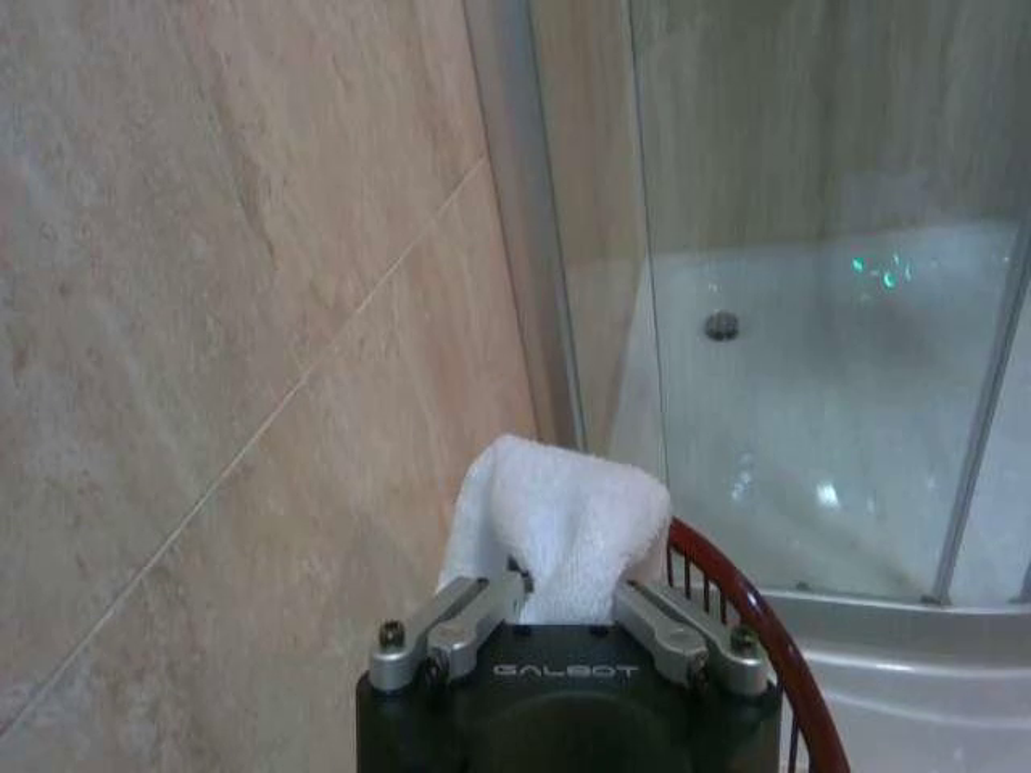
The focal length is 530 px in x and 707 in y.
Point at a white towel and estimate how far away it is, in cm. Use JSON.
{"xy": [582, 519], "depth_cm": 16.4}
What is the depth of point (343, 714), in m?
0.269
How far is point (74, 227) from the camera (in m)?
0.154
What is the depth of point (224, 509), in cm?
20.3
